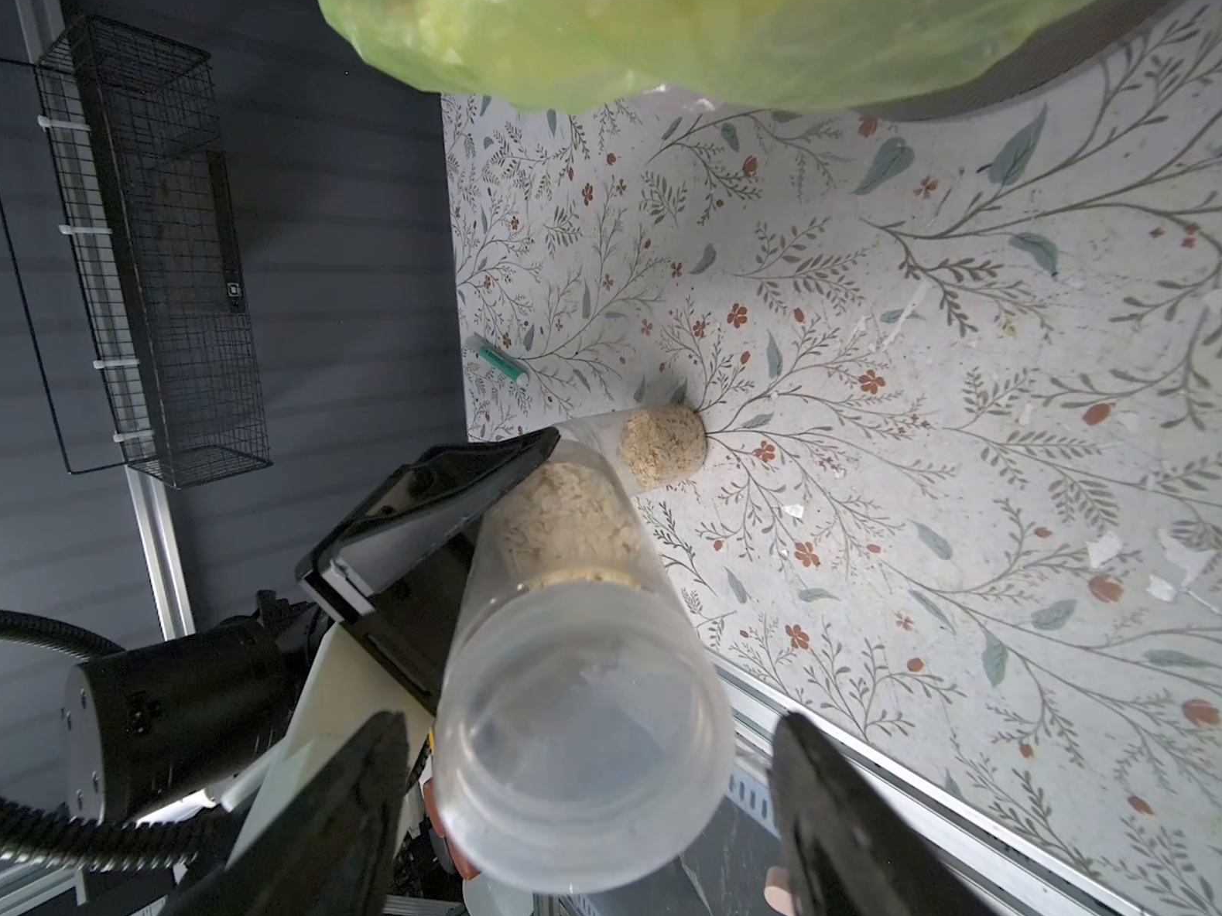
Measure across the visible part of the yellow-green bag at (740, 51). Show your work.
Real size ≈ 15.3 cm
Endpoints: (357, 51), (1011, 51)
Size in pixels = 1011 - 357 = 654 px
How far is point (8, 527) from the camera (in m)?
0.52
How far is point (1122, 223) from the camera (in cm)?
22.7
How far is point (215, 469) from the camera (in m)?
0.60
